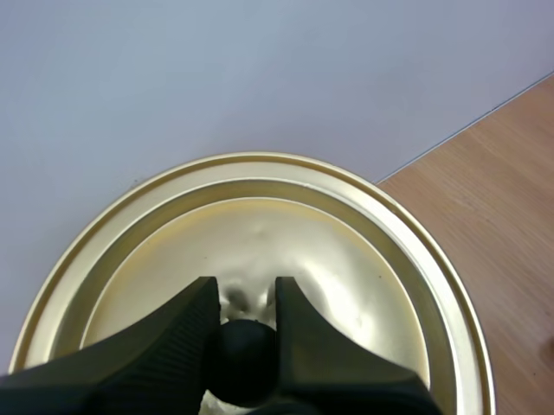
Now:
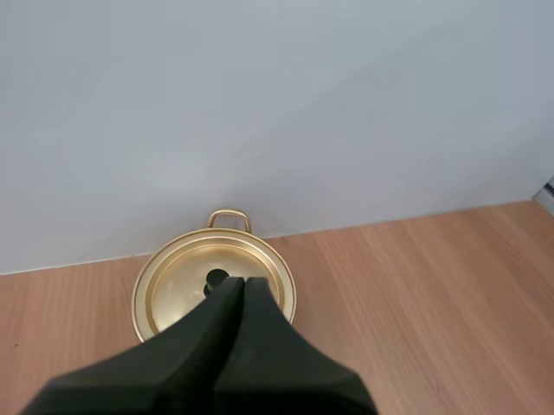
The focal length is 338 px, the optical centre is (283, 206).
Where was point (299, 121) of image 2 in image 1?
[297, 41]
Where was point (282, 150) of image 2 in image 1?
[280, 112]
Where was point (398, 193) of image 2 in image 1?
[463, 97]
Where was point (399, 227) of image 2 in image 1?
[467, 143]
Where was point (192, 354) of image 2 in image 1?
on the gripper
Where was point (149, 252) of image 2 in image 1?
hidden
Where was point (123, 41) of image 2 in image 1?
out of view
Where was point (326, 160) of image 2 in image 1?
[358, 94]
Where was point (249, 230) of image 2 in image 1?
hidden
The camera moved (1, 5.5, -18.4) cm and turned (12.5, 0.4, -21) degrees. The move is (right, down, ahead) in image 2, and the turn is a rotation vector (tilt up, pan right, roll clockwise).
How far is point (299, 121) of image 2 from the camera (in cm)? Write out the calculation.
Match in image 1: (297, 41)
Lens distortion: small
Without the rotation = (297, 41) rotated by (-12.5, -0.4, 21) degrees = (335, 137)
Shift in x = 335 - 299 = 36 px
Pixels from centre = 335 - 283 = 52 px
Depth = (focal length * move right - pixels from centre * move ahead) / shift = (338 * 1 - 52 * (-18.4)) / 36 = (338 - (-956.8)) / 36 = 1294.8 / 36 = 36.0 cm
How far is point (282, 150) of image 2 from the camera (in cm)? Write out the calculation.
Match in image 1: (280, 112)
Lens distortion: small
Without the rotation = (280, 112) rotated by (-12.5, -0.4, 21) degrees = (297, 191)
Shift in y = 191 - 150 = 41 px
Pixels from centre = 191 - 206 = -15 px
Depth = (focal length * move down - pixels from centre * move ahead) / shift = (338 * 5.5 - (-15) * (-18.4)) / 41 = (1859 - 276) / 41 = 1583 / 41 = 38.6 cm
